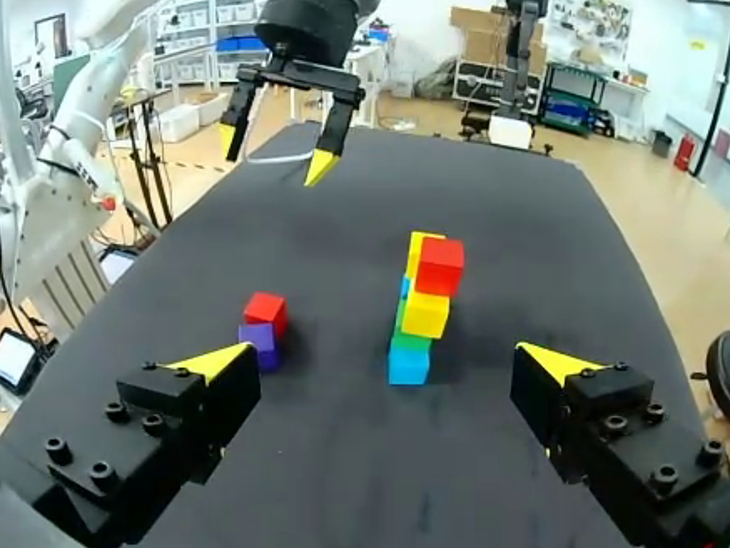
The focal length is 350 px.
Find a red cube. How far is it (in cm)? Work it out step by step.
Location: (441, 263)
Endpoints: (435, 295), (446, 239)
Span in the image = √((446 - 435)² + (295 - 239)²) = 57 px
Real span ≈ 4.0 cm
Depth = focal length × real span / span in the image = 350 × 4.0 / 57 = 24.6 cm
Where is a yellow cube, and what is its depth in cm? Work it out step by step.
Location: (426, 316)
Endpoints: (404, 311), (447, 319)
Span in the image = √((447 - 404)² + (319 - 311)²) = 44 px
Real span ≈ 3.1 cm
Depth = focal length × real span / span in the image = 350 × 3.1 / 44 = 24.7 cm
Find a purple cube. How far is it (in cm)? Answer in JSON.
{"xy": [251, 333], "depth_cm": 27.1}
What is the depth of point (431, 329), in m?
0.248
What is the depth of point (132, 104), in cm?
102.7
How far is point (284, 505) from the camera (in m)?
0.179
